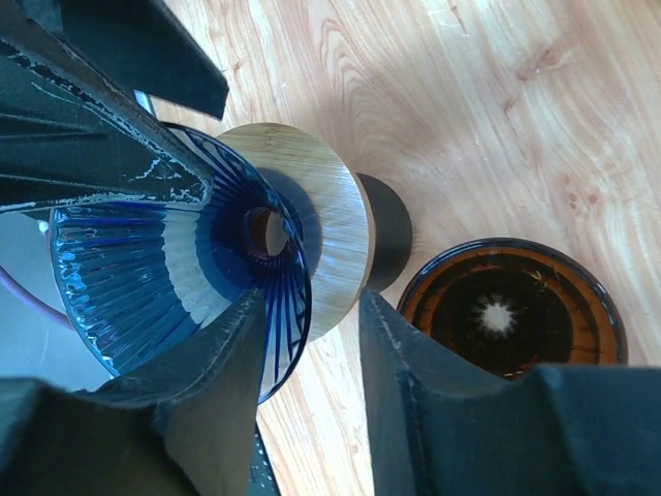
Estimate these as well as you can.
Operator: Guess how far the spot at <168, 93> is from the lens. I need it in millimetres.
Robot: 161 mm
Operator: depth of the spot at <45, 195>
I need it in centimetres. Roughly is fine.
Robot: 12 cm
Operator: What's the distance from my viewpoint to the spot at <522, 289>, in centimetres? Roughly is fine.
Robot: 27 cm
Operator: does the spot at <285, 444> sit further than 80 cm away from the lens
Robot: no
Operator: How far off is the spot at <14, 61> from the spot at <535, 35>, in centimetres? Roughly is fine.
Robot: 29 cm
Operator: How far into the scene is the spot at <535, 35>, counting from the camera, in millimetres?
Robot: 284 mm
